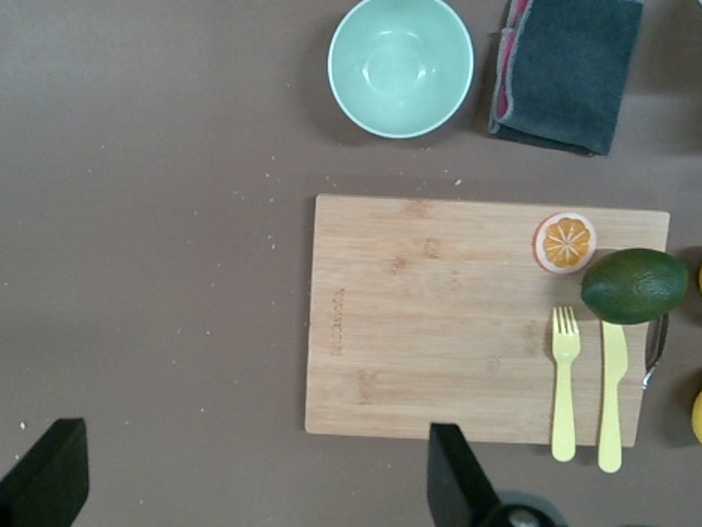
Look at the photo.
Prompt: width of the orange slice?
A. 12.1 centimetres
B. 5.7 centimetres
C. 2.6 centimetres
Response: B.

Prompt: Distance of the green bowl from the lens?
A. 10.6 centimetres
B. 50.7 centimetres
C. 23.2 centimetres
Response: B.

